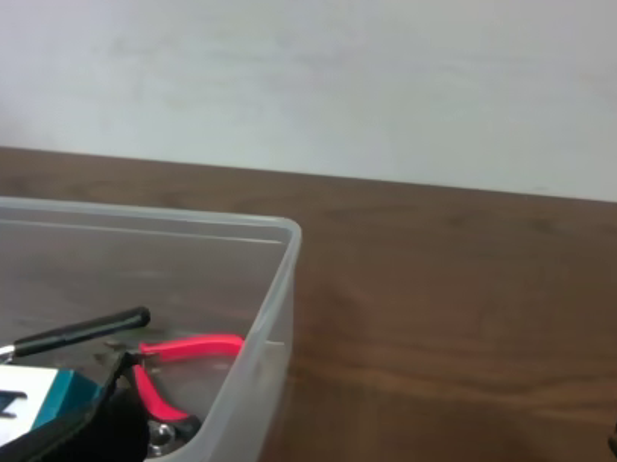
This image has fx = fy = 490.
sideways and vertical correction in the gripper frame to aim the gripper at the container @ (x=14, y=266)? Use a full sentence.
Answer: In gripper coordinates, pointing the fingers straight at the container @ (x=14, y=266) calls for a shift of 26.3 centimeters left and 8.8 centimeters down.
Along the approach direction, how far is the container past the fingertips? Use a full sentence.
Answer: Along the tool axis, the container sits beyond the tool tip by 24.1 centimeters.
